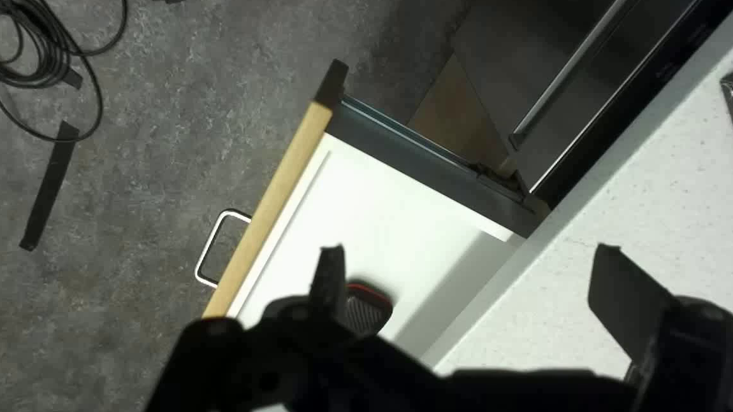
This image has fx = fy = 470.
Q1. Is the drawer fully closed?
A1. No, the drawer is pulled open.

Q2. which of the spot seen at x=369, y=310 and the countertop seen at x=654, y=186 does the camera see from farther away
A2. spot seen at x=369, y=310

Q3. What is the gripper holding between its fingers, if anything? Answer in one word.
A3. Nothing

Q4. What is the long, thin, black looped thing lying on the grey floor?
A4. A coiled cable

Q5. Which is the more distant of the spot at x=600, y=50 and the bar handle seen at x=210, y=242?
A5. bar handle seen at x=210, y=242

